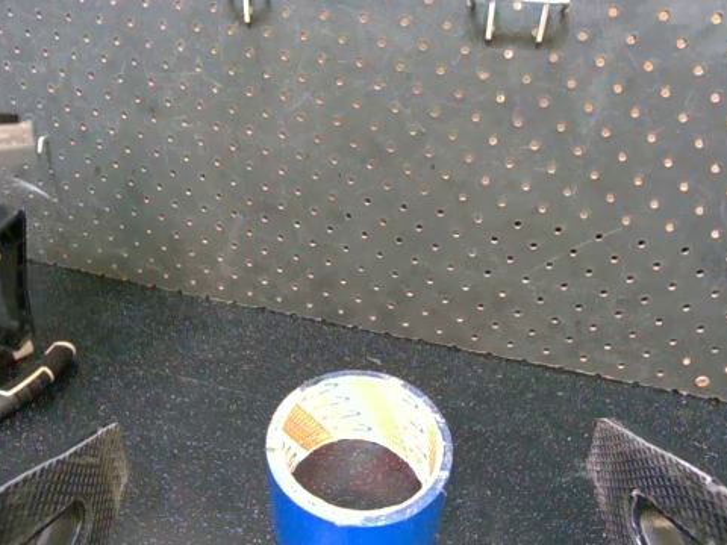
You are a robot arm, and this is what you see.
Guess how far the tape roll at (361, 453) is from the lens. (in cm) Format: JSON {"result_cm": 29.0}
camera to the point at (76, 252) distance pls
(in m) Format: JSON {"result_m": 0.435}
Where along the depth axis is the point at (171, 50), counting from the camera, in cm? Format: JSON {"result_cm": 34.4}
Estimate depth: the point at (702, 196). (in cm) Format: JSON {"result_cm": 29.4}
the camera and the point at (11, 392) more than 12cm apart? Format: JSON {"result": true}
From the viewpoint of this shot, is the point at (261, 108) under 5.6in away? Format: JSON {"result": false}
